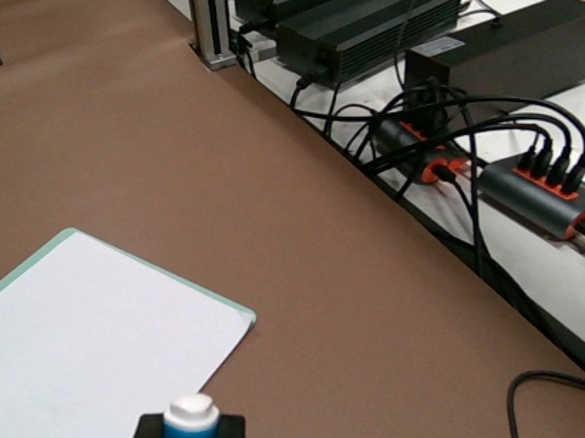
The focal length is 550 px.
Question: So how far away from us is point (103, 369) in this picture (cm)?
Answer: Around 38.9 centimeters.

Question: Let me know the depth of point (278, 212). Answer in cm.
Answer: Around 52.3 centimeters.

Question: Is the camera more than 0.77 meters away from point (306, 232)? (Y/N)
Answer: N.

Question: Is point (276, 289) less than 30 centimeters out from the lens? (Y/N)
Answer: N.

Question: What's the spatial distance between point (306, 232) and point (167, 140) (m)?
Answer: Around 0.226 meters.

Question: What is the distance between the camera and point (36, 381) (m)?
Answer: Around 0.381 meters.

